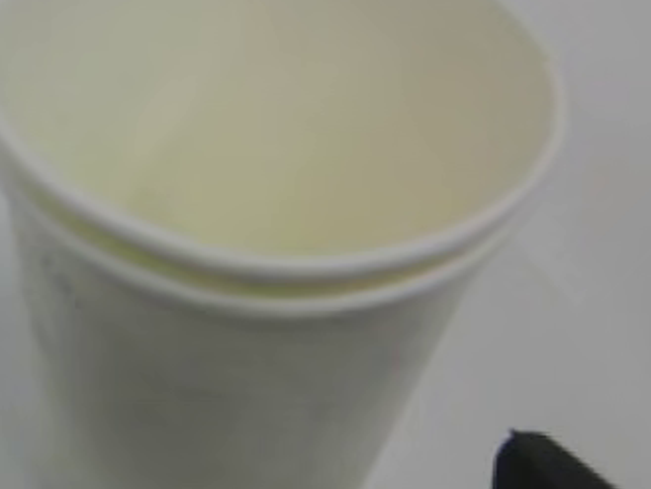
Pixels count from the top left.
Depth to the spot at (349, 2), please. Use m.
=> 0.144 metres, roughly.
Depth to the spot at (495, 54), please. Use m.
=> 0.286 metres, roughly.
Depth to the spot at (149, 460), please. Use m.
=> 0.119 metres, roughly.
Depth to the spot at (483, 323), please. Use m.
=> 0.209 metres, roughly.
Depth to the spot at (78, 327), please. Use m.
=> 0.104 metres, roughly.
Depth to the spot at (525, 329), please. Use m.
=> 0.210 metres, roughly.
